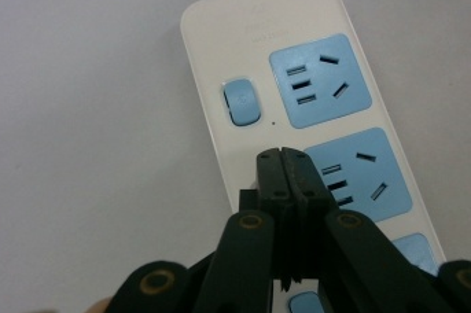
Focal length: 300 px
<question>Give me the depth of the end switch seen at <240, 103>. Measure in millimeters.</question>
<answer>120 mm.</answer>
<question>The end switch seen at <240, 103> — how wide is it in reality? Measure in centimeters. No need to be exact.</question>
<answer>1 cm.</answer>
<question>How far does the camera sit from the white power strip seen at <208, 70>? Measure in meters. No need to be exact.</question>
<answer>0.12 m.</answer>
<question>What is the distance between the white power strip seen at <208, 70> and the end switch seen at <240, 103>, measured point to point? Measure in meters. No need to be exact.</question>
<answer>0.02 m.</answer>
